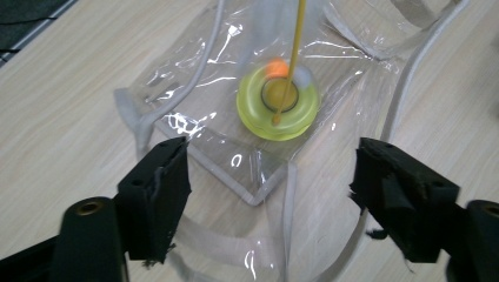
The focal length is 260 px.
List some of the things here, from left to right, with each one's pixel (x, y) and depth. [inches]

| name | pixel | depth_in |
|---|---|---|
| clear plastic bag | [235, 226] | 11.3 |
| yellow-green yo-yo | [259, 96] | 10.5 |

